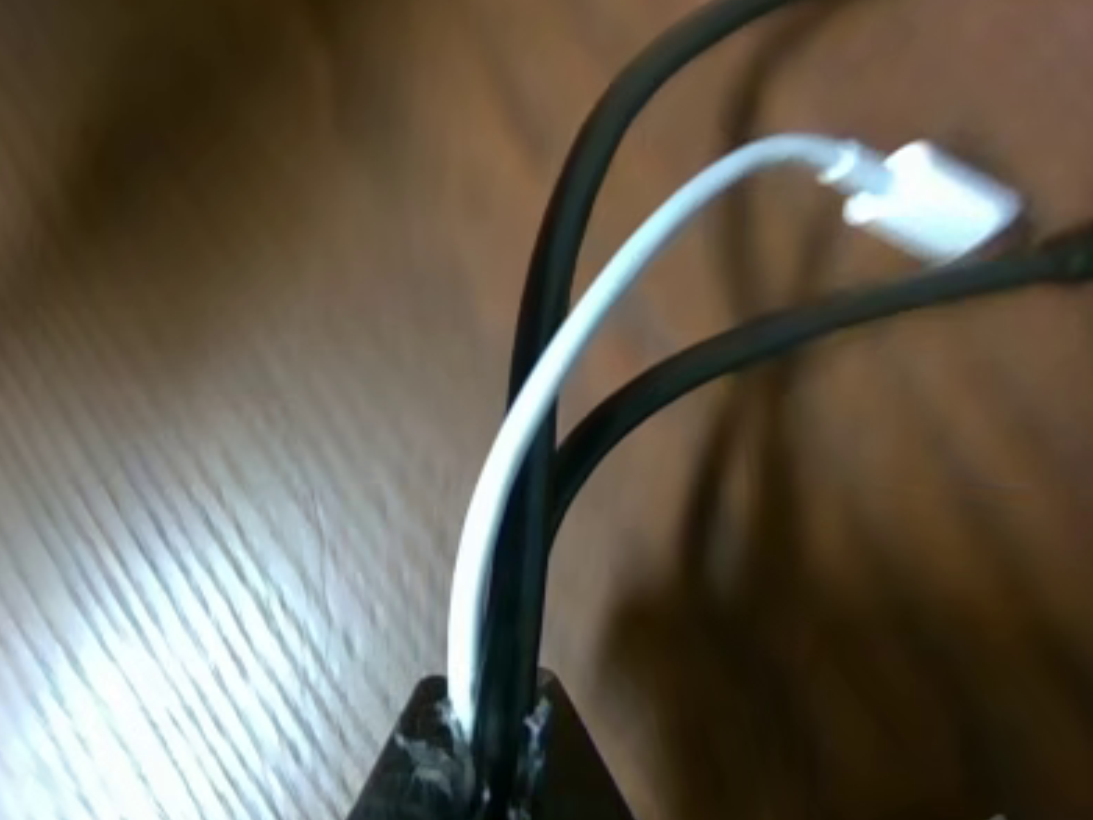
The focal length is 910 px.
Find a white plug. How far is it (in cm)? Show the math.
Pixel: (935, 209)
Opposite edges: (884, 180), (990, 240)
Span in the image = √((990 - 884)² + (240 - 180)²) = 122 px
Physical span ≈ 1.6 cm
Distance from the camera = focal length · physical span / span in the image = 910 · 1.6 / 122 = 11.9 cm
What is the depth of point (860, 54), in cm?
12.5
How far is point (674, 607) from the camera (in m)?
0.126
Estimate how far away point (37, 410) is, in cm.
14.8
